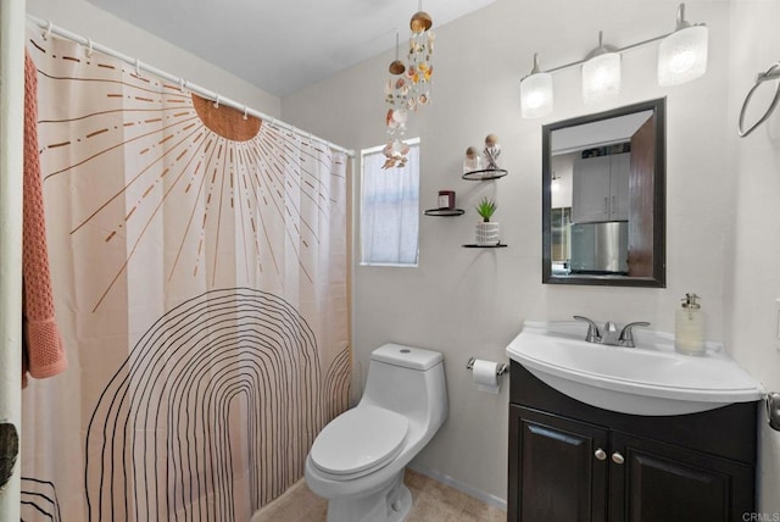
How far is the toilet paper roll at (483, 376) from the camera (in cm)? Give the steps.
Opposite edges: (485, 360), (485, 391)
True span ≈ 14.5 cm
Apparent span = 391 − 360 = 31 px
Focal length ≈ 320 px
Distance = focal length × true span / apparent span = 320 × 14.5 / 31 = 149.7 cm
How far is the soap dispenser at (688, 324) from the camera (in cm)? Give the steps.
Opposite edges: (690, 292), (690, 355)
True span ≈ 22.3 cm
Apparent span = 355 − 292 = 63 px
Distance = focal length × true span / apparent span = 320 × 22.3 / 63 = 113.3 cm
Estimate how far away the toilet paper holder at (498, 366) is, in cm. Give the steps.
Opposite edges: (466, 363), (507, 370)
True span ≈ 19.7 cm
Apparent span = √((507 − 466)² + (370 − 363)²) = 42 px
Distance = focal length × true span / apparent span = 320 × 19.7 / 42 = 150.1 cm
